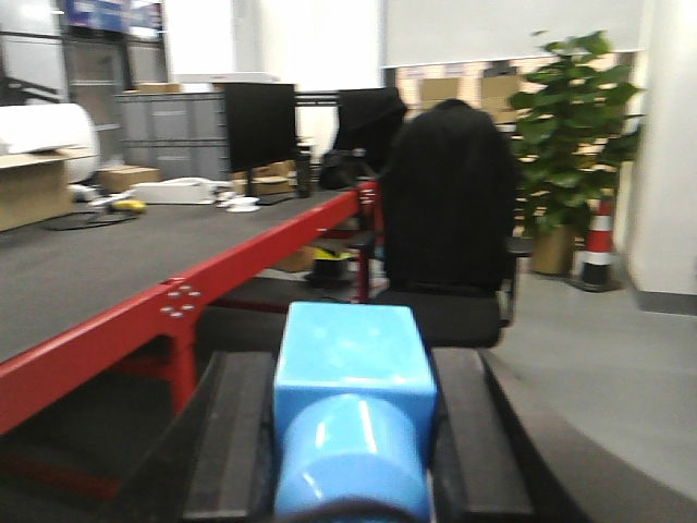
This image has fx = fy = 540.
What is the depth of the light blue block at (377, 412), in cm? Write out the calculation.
True size: about 2.9 cm
Endpoints: (272, 412), (436, 412)
Apparent size = 436 - 272 = 164 px
Distance = focal length * true size / apparent size = 540 * 2.9 / 164 = 9.5 cm
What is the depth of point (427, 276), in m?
2.072
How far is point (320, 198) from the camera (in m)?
2.029
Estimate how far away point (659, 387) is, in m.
2.126
